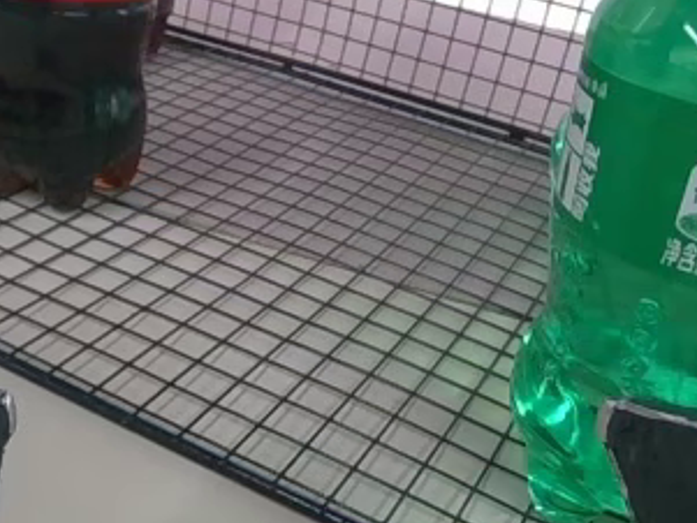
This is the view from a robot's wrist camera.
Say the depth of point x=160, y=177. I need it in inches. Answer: 12.9 in.
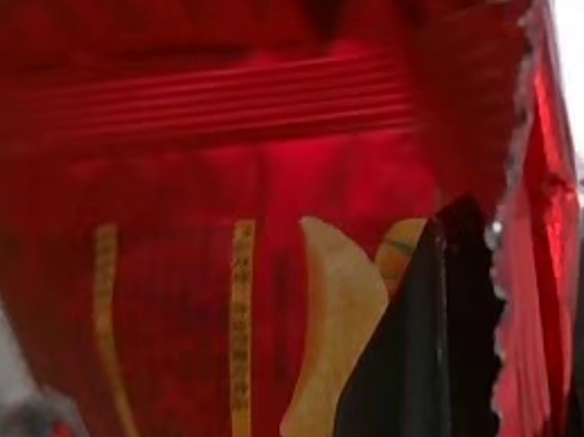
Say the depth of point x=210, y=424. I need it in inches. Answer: 5.1 in.
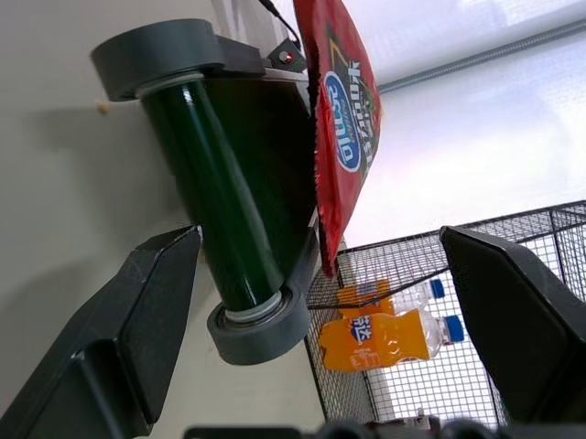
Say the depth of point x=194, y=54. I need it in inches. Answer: 4.5 in.
